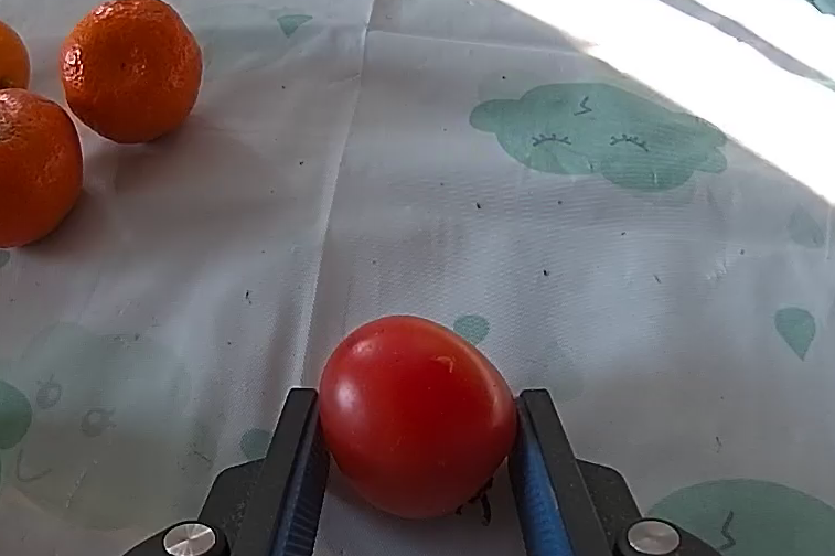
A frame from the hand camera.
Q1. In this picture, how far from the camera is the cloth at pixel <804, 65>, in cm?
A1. 20.6 cm.

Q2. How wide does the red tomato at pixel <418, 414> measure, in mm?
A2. 33 mm.

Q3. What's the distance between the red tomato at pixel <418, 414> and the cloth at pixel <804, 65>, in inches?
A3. 7.7 in.

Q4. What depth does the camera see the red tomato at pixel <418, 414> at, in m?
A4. 0.100 m.

